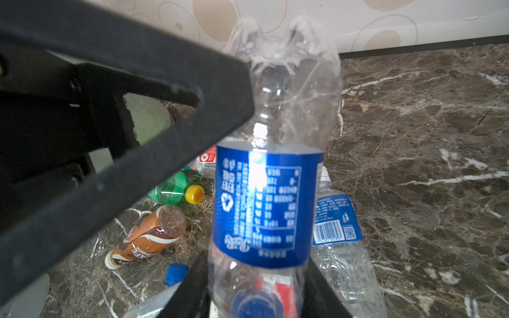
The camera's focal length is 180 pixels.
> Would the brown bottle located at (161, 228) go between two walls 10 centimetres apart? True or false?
true
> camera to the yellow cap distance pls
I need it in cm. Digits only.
29.7
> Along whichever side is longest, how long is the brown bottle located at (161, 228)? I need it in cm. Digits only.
16.7
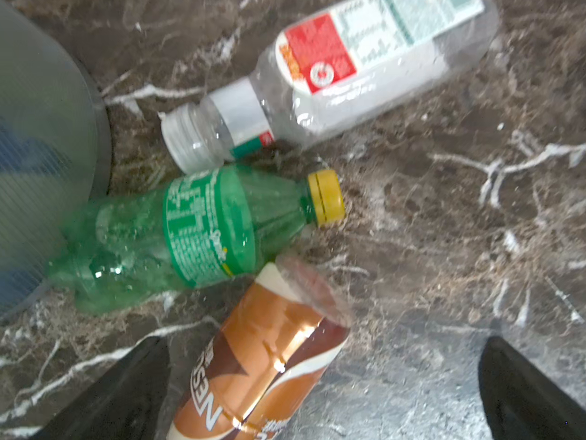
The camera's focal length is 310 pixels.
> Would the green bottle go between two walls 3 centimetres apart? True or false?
false
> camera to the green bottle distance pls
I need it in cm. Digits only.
16.0
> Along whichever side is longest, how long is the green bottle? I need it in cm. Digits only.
15.9
